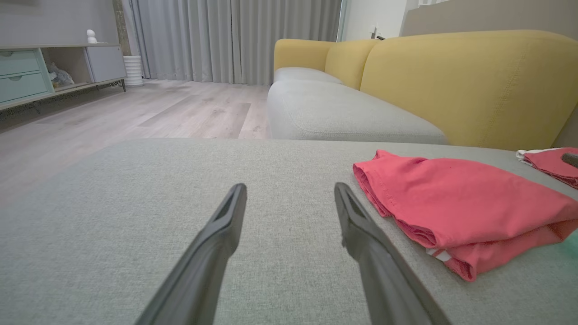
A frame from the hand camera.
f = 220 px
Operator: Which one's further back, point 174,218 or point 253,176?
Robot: point 253,176
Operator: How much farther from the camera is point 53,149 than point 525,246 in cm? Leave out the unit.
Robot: 94.2
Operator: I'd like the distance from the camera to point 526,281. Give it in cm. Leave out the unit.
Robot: 19.0
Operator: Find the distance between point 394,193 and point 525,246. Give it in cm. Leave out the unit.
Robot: 13.2
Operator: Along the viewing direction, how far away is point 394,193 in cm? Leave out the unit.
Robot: 25.3
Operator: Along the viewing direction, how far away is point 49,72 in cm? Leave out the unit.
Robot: 176.1
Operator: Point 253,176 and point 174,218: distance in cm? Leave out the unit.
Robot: 11.2
